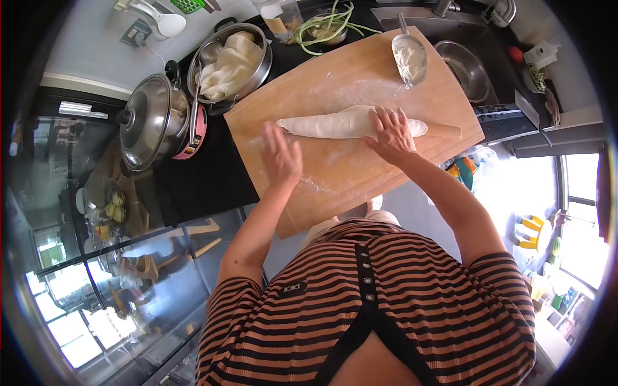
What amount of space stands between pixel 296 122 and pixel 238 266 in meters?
0.325

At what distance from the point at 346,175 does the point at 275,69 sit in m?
0.395

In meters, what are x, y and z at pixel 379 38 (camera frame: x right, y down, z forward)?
(0.190, -0.426, 0.394)

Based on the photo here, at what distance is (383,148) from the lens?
15.61 inches

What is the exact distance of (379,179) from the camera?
1.498 ft

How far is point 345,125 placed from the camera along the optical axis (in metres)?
0.416

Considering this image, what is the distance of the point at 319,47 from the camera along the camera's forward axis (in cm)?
44.4

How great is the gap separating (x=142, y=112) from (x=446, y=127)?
2.446ft

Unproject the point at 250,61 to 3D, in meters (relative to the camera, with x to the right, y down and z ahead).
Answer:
(-0.160, -0.362, 0.440)

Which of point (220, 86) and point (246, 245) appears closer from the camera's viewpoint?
point (246, 245)

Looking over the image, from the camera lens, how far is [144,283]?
1.111m

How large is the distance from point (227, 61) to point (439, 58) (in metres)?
0.615

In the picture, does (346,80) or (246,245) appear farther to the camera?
(346,80)

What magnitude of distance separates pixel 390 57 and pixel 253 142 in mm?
432

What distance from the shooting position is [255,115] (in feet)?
1.594

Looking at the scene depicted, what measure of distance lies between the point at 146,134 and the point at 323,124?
44.6cm

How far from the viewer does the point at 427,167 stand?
0.319m

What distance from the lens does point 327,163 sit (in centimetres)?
47.1

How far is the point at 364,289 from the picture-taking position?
0.198 metres

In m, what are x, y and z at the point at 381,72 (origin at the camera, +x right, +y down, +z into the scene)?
(0.185, -0.313, 0.420)
